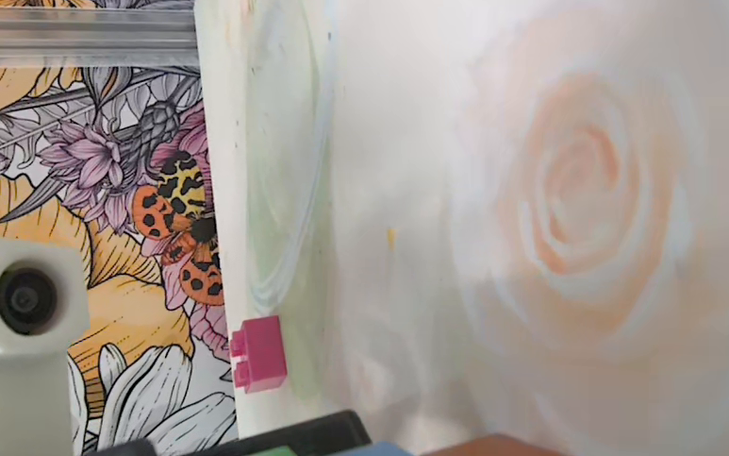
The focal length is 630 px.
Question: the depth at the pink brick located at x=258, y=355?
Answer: approx. 0.350 m

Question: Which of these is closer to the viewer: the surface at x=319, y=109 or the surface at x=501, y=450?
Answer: the surface at x=501, y=450

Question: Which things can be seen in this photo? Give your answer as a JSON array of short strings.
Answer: ["pink toy brick", "pale surface with a peach rose design", "colouring-style floral picture with a spotted butterfly or moth", "clear plastic strip", "light-coloured device with a round black lens-like part", "dark gripper parts at the bottom edge"]

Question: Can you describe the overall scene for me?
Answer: A small, bright pink toy brick sits on a pale surface decorated with a large, soft peach rose. To the left is a bold line-drawn floral picture with orange and purple areas and a spotted winged insect, partly covered by a light-coloured device with a round black part. Dark and coloured parts, probably of the gripper, poke in along the bottom edge.

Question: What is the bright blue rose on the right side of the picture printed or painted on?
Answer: The rose is a soft peach colour rather than bright blue, and it appears on a pale, whitish surface.

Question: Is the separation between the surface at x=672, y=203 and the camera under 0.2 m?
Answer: yes

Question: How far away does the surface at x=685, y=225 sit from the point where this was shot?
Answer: approx. 0.083 m

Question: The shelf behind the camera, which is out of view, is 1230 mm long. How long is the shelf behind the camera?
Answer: The shelf behind the camera is 1230 mm long.

